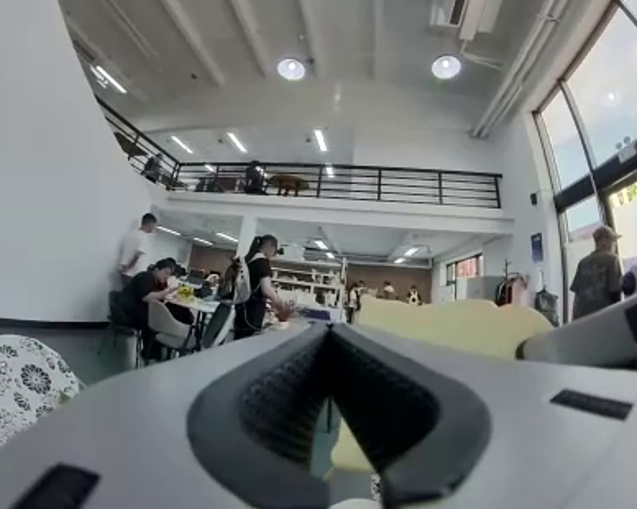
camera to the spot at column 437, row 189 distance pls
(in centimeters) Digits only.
461.3

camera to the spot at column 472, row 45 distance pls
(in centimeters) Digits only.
312.5

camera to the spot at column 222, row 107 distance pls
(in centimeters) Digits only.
553.1

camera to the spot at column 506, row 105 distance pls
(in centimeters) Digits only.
337.3

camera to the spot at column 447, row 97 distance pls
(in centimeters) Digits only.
456.7

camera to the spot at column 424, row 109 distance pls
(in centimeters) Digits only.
467.5

